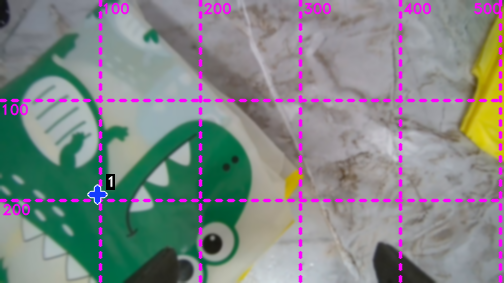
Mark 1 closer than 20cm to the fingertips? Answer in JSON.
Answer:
{"value": true}
